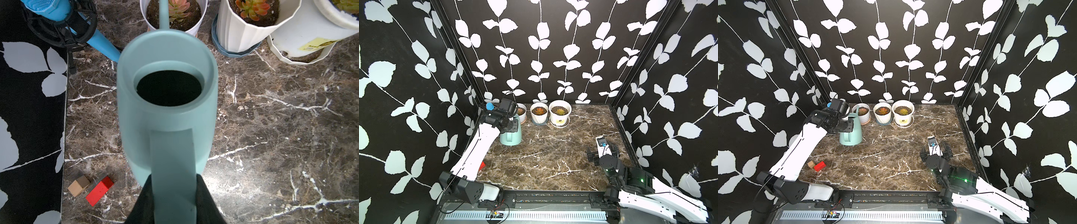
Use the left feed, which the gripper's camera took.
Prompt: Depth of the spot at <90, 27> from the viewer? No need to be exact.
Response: approx. 8 inches

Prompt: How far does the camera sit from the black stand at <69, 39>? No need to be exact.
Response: approx. 8 inches

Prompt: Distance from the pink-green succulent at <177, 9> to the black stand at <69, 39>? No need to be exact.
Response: approx. 8 inches

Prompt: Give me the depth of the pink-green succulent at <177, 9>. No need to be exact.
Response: approx. 10 inches

